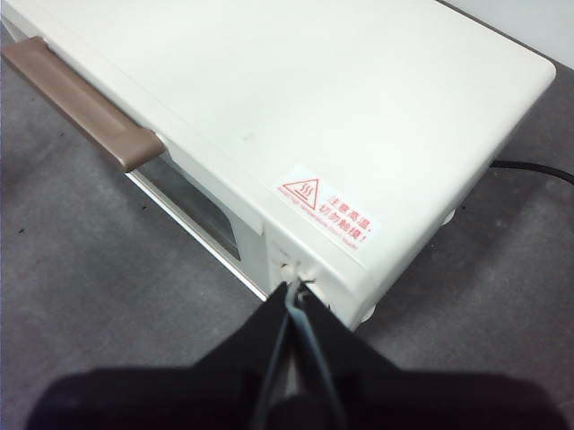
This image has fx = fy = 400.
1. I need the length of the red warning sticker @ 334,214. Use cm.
Best guess, 5.1 centimeters.
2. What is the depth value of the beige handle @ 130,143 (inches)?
Looks like 8.7 inches.
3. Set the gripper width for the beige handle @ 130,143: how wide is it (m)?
Somewhere near 0.024 meters.
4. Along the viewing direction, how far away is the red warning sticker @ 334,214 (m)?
That's 0.192 meters.
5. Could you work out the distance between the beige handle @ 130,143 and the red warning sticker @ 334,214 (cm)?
I'd say 11.9 centimeters.
